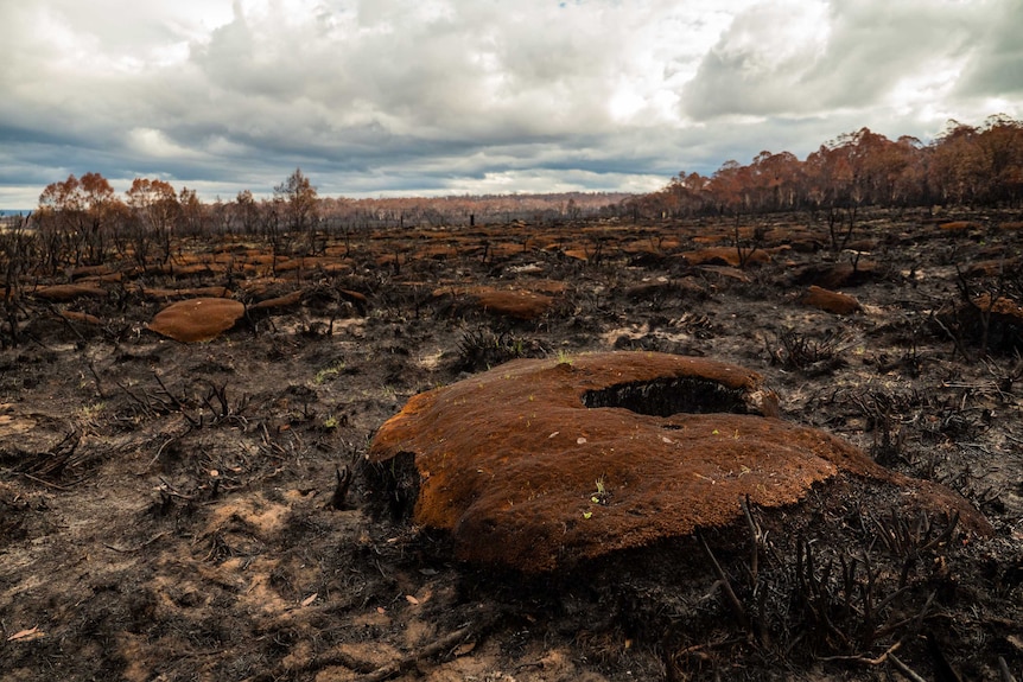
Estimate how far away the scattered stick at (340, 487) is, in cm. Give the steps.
Opposite edges: (347, 464), (336, 510)
Real size ~ 36.3 cm
Apparent size = sqrt((347 - 336)**2 + (510 - 464)**2) = 47 px
Focal length ~ 530 px
Distance = focal length * real size / apparent size = 530 * 36.3 / 47 = 409.3 cm
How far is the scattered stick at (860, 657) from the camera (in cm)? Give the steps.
Opposite edges: (818, 660), (903, 642)
Real size ~ 36.1 cm
Apparent size = sqrt((903 - 818)**2 + (660 - 642)**2) = 87 px
Distance = focal length * real size / apparent size = 530 * 36.1 / 87 = 219.9 cm
